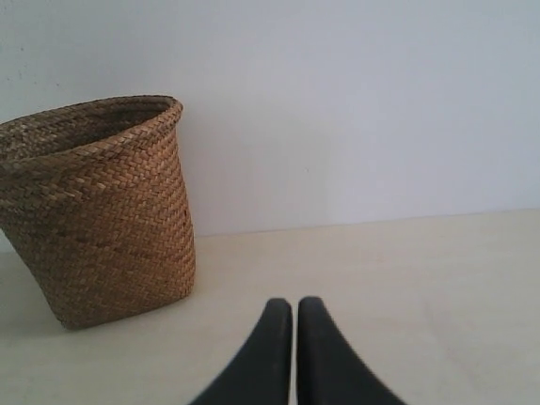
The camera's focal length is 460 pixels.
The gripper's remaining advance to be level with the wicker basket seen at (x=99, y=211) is 37 cm.
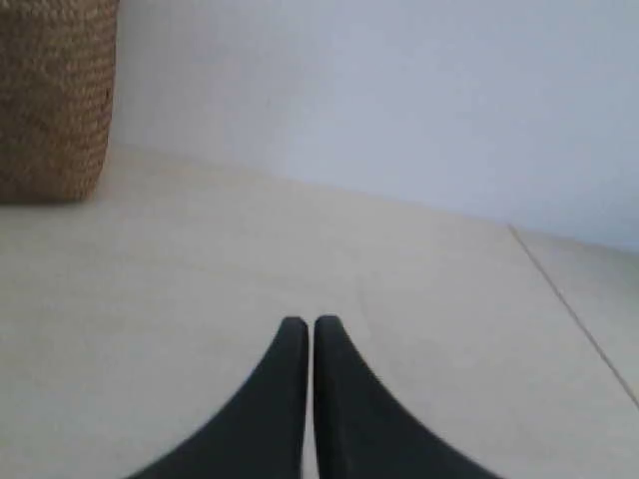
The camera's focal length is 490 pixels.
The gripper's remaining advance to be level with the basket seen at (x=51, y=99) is 36 cm.
